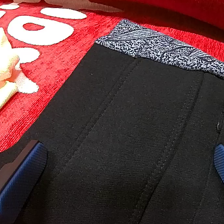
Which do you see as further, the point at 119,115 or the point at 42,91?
the point at 42,91

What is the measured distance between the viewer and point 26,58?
0.694ft

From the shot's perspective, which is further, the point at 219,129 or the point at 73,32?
the point at 73,32

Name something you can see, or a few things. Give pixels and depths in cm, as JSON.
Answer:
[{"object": "pants", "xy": [143, 156], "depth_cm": 10.4}]

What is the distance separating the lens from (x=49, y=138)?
0.410 ft

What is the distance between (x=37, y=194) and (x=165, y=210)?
0.224 feet

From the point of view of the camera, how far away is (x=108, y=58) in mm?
151

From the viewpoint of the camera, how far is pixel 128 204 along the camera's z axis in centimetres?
9.2

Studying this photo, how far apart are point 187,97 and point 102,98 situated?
0.181 ft

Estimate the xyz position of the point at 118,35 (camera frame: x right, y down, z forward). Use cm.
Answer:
(0.5, -6.4, 16.0)

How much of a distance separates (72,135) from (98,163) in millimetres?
26

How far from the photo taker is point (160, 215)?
0.087 m

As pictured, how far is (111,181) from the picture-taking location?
3.92 inches

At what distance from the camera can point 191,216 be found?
0.086 meters

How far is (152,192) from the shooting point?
94 millimetres

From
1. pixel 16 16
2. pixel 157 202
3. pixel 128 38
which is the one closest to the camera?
pixel 157 202

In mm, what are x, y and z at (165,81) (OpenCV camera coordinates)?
(35, -20, 128)

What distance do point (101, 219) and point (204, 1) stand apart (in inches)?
8.39
